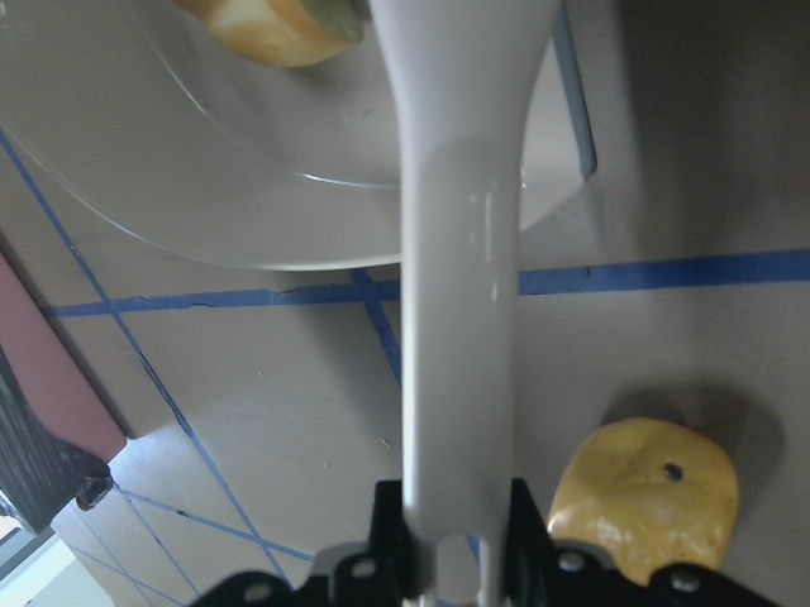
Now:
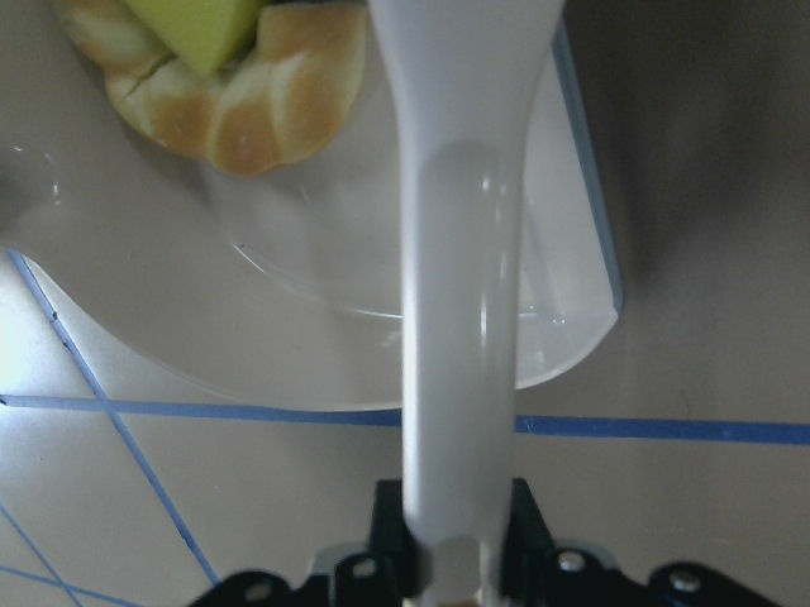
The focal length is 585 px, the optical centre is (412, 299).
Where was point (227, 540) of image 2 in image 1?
out of view
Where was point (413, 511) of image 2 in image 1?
moved
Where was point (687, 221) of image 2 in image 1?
hidden
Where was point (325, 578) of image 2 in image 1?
on the gripper
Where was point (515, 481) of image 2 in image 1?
on the gripper
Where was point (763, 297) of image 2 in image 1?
out of view
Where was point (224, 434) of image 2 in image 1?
hidden
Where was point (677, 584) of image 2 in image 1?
on the gripper
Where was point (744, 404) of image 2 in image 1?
out of view
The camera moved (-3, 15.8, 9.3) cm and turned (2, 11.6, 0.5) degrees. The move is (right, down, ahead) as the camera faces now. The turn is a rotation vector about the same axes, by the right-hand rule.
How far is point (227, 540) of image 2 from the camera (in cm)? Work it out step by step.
In image 1: out of view, so can't triangulate
Estimated depth ≈ 39.4 cm
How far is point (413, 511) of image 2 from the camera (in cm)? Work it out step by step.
In image 1: it moved, so can't triangulate
Estimated depth ≈ 12.8 cm
